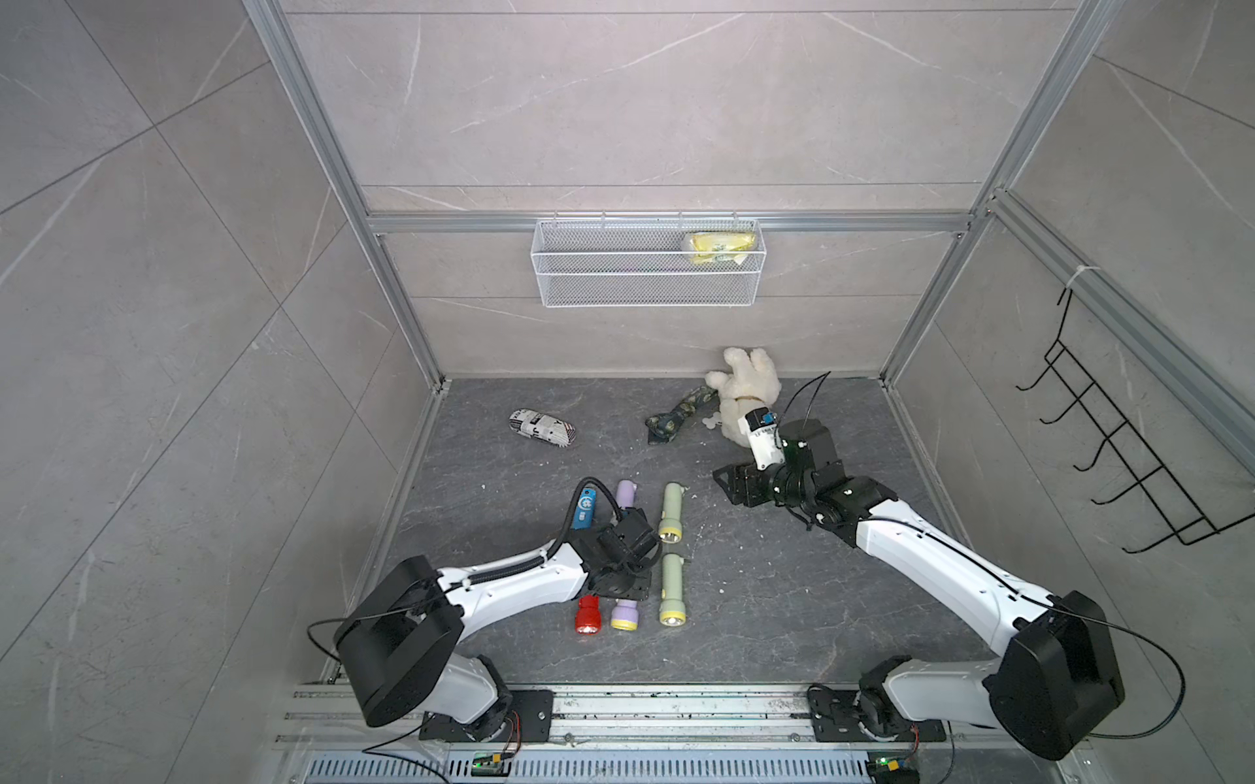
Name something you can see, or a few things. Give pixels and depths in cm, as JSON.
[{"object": "yellow packet in basket", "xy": [711, 246], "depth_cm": 86.3}, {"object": "white wire mesh basket", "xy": [681, 264], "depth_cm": 91.3}, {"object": "metal base rail", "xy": [604, 735], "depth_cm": 74.4}]
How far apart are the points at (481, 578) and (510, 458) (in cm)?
60.1
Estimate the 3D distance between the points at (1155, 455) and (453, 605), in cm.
89.0
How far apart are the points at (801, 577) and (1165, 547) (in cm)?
49.0
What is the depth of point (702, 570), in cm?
90.8
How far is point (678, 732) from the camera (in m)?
0.742
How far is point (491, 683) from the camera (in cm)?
63.1
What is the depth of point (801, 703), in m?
0.768
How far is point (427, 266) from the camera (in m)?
1.025
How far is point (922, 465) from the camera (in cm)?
111.4
